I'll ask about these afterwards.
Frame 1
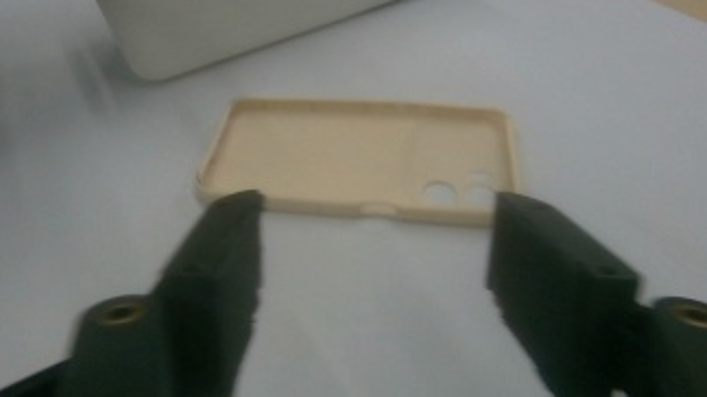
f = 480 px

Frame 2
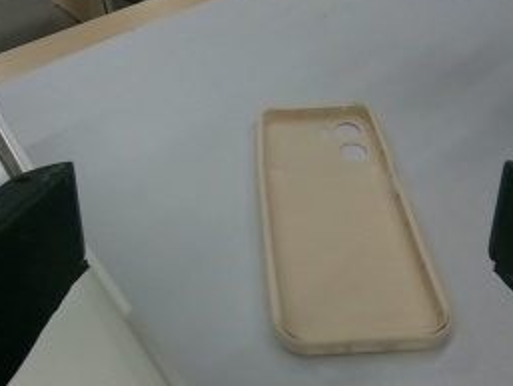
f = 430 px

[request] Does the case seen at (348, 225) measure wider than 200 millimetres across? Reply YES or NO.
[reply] NO
